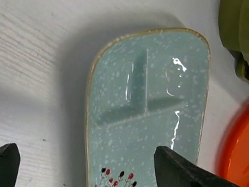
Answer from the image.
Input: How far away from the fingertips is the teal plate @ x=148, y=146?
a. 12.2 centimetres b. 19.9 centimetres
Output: a
